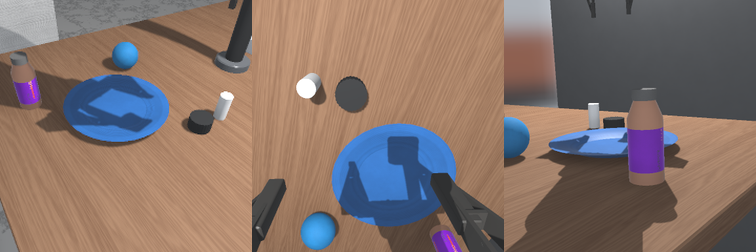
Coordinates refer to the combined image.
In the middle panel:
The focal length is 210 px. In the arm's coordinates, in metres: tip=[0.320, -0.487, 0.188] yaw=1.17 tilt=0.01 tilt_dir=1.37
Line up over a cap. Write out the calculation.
Cap: pixel (350, 94)
Where the gripper would land: (352, 91)
Offset right in the picture ≈ -0.003 m
Offset up in the picture ≈ -0.004 m
Picture right, in the arm's axes = (cos(yaw), sin(yaw)) = (cos(1.17), sin(1.17)) = (0.390, 0.921)
Picture up, in the arm's axes = (-sin(yaw), cos(yaw)) = (-0.921, 0.390)
Move = offset right × picture right + offset up × picture up = -0.003 × (0.390, 0.921) + (-0.004) × (-0.921, 0.390) = (0.003, -0.004) m
Target = tip + move = (0.320, -0.487) + (0.003, -0.004) = (0.323, -0.491) m
Length of the move = √(0.003² + (-0.004)²) = 0.005 m
Lined up before moving (within 0.02 m)? 0.005 < 0.02, so yes
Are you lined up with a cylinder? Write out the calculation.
Cylinder: pixel (309, 85)
Where the gripper would land: (352, 91)
Offset right in the picture ≈ -0.055 m
Offset up in the picture ≈ 0.015 m
Picture right, in the arm's axes = (cos(yaw), sin(yaw)) = (cos(1.17), sin(1.17)) = (0.390, 0.921)
Picture up, in the arm's axes = (-sin(yaw), cos(yaw)) = (-0.921, 0.390)
Move = offset right × picture right + offset up × picture up = -0.055 × (0.390, 0.921) + 0.015 × (-0.921, 0.390) = (-0.035, -0.045) m
Target = tip + move = (0.320, -0.487) + (-0.035, -0.045) = (0.285, -0.532) m
Length of the move = √((-0.035)² + (-0.045)²) = 0.057 m
Lined up (within 0.02 m)? 0.057 ≥ 0.02, so no
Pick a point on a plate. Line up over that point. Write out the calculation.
Plate: pixel (391, 174)
Where the gripper would land: (352, 91)
Offset right in the picture ≈ 0.064 m
Offset up in the picture ≈ -0.160 m
Picture right, in the arm's axes = (cos(yaw), sin(yaw)) = (cos(1.17), sin(1.17)) = (0.390, 0.921)
Picture up, in the arm's axes = (-sin(yaw), cos(yaw)) = (-0.921, 0.390)
Move = offset right × picture right + offset up × picture up = 0.064 × (0.390, 0.921) + (-0.160) × (-0.921, 0.390) = (0.172, -0.003) m
Target = tip + move = (0.320, -0.487) + (0.172, -0.003) = (0.492, -0.490) m
Length of the move = √(0.172² + (-0.003)²) = 0.172 m
Lined up before moving (within 0.02 m)? 0.172 ≥ 0.02, so no
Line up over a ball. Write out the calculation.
Ball: pixel (317, 230)
Where the gripper would land: (352, 91)
Offset right in the picture ≈ -0.072 m
Offset up in the picture ≈ -0.239 m
Picture right, in the arm's axes = (cos(yaw), sin(yaw)) = (cos(1.17), sin(1.17)) = (0.390, 0.921)
Picture up, in the arm's axes = (-sin(yaw), cos(yaw)) = (-0.921, 0.390)
Move = offset right × picture right + offset up × picture up = -0.072 × (0.390, 0.921) + (-0.239) × (-0.921, 0.390) = (0.192, -0.160) m
Target = tip + move = (0.320, -0.487) + (0.192, -0.160) = (0.512, -0.647) m
Length of the move = √(0.192² + (-0.160)²) = 0.250 m
Lined up before moving (within 0.02 m)? 0.250 ≥ 0.02, so no
